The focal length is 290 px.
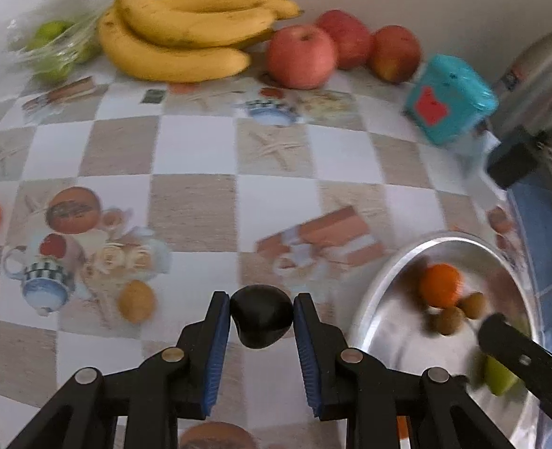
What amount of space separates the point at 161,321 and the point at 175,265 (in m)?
0.04

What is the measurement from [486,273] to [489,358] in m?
0.09

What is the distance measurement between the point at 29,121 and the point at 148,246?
0.20 metres

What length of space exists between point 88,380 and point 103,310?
0.13 m

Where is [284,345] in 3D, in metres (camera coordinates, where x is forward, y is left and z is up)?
(0.186, -0.006, -0.082)

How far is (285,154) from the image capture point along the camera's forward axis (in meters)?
0.24

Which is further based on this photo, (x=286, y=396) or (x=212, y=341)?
(x=286, y=396)

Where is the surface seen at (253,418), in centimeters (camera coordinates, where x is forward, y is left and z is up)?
(16.1, 1.3, -12.8)

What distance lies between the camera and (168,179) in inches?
8.35

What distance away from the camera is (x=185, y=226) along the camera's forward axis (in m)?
0.20

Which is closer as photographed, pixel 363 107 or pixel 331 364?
pixel 331 364

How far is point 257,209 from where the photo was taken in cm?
21.8

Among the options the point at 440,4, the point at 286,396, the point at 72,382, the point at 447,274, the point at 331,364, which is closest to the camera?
the point at 72,382

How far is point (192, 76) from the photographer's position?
0.810 feet

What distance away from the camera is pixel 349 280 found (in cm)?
21.3

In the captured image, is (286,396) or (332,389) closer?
(332,389)

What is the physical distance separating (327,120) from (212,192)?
0.14 meters

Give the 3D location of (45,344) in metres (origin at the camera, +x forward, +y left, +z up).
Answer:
(0.145, 0.162, -0.086)

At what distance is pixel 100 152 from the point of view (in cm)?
20.9

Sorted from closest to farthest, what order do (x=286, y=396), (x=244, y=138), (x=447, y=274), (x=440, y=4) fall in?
1. (x=286, y=396)
2. (x=447, y=274)
3. (x=244, y=138)
4. (x=440, y=4)

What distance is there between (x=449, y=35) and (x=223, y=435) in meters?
0.59

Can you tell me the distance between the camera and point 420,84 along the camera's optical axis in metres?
0.28

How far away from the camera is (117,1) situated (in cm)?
20.2
